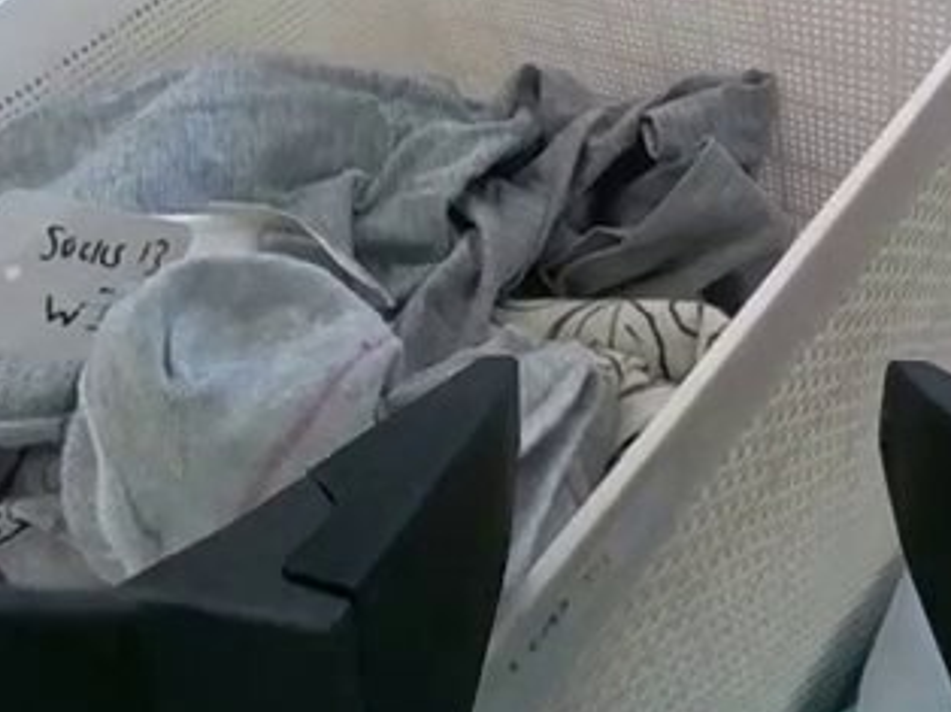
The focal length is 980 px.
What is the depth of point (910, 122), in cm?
16.2
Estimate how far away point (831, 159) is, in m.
0.320
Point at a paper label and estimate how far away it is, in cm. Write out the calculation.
Position in the image: (71, 252)
Opposite edges: (58, 357), (92, 204)
Size in pixels = sqrt((92 - 58)^2 + (357 - 204)^2) = 157 px
Actual size ≈ 3.5 cm
Distance from the camera = focal length * actual size / size in pixels = 980 * 3.5 / 157 = 21.8 cm
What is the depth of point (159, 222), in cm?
22.1
